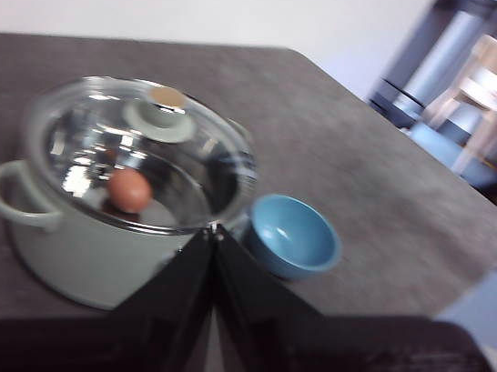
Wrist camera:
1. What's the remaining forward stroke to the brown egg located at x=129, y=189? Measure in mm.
Approx. 308 mm
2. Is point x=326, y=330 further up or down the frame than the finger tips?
Down
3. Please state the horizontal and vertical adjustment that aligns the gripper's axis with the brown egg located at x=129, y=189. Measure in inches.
3.7 in to the left; 5.1 in down
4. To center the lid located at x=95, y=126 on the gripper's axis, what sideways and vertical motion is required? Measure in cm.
13.5 cm to the left; 6.5 cm down
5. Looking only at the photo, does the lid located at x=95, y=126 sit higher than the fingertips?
Yes
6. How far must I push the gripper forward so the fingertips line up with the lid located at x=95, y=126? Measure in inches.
Approx. 13.5 in
